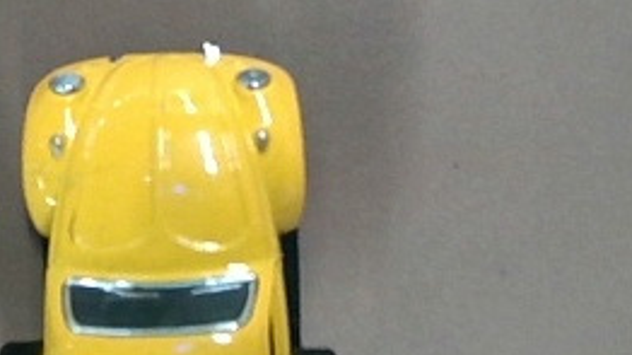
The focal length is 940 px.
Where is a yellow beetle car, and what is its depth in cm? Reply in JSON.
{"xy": [162, 163], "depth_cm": 14.2}
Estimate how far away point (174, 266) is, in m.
0.14
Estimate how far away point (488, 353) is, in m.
0.17
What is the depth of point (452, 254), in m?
0.17
